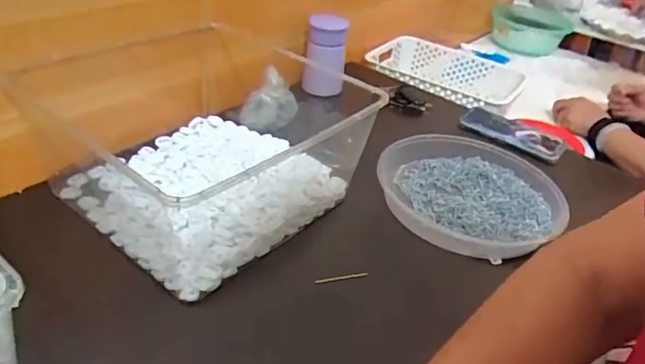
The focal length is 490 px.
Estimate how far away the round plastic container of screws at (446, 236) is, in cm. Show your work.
Endpoints: (376, 164), (566, 227)
True size ≈ 25.8 cm
Size in the image = sqrt((566 - 376)^2 + (227 - 164)^2) = 200 px
Depth = focal length * true size / size in the image = 490 * 25.8 / 200 = 63.2 cm
